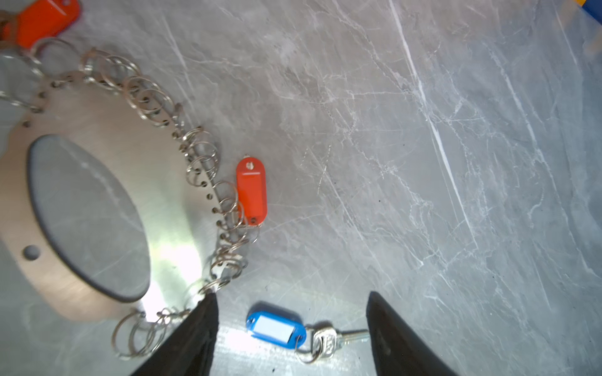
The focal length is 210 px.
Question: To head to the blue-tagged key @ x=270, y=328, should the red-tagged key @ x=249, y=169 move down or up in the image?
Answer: down

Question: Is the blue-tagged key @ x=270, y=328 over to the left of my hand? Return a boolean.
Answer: true

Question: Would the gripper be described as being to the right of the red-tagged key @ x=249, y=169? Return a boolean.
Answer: true

